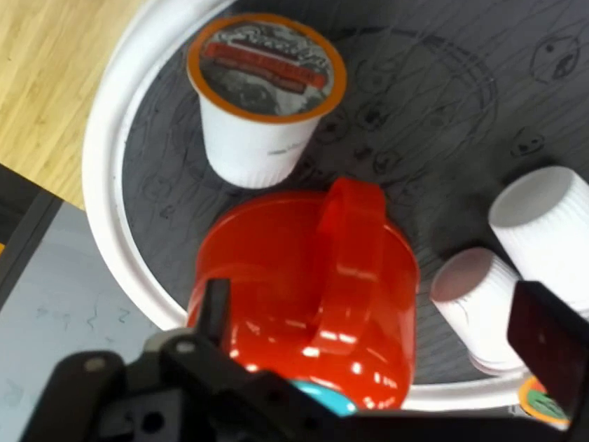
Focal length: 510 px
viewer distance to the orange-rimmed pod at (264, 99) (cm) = 15
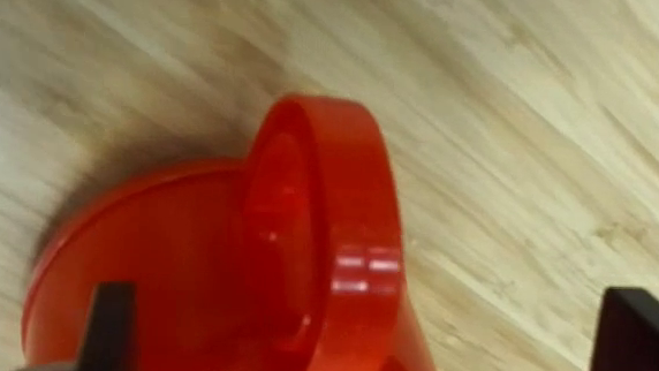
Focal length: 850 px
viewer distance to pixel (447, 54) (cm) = 22
